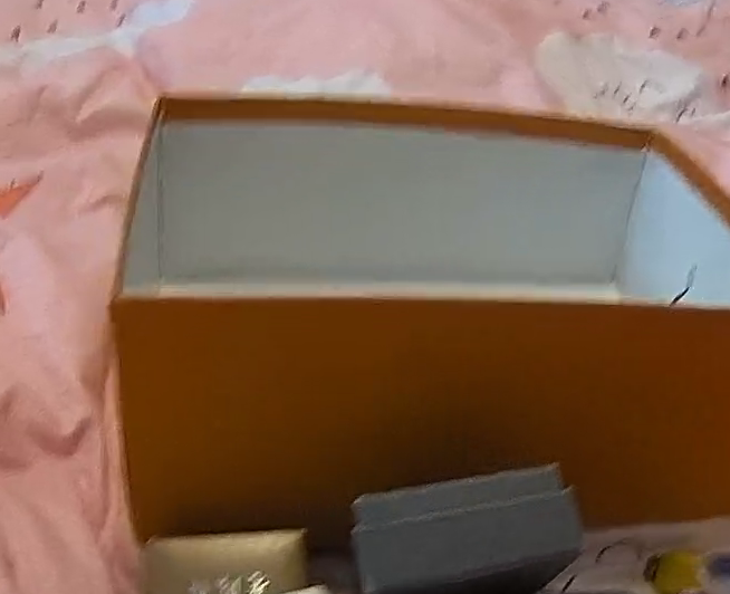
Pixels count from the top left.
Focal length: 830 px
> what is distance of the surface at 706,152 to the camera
606 mm
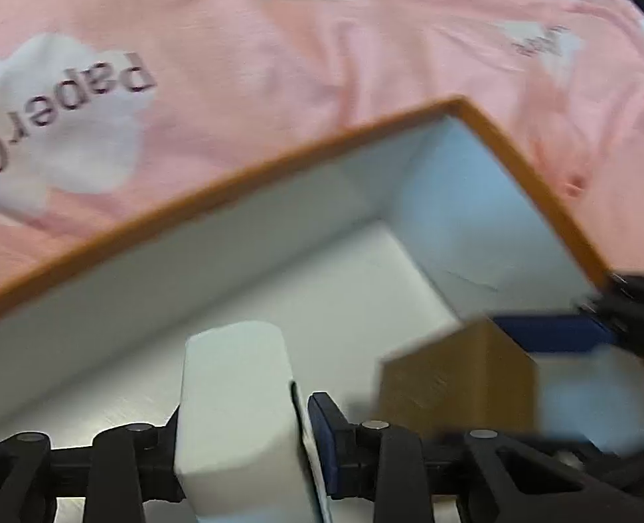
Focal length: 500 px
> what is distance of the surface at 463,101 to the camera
236 mm
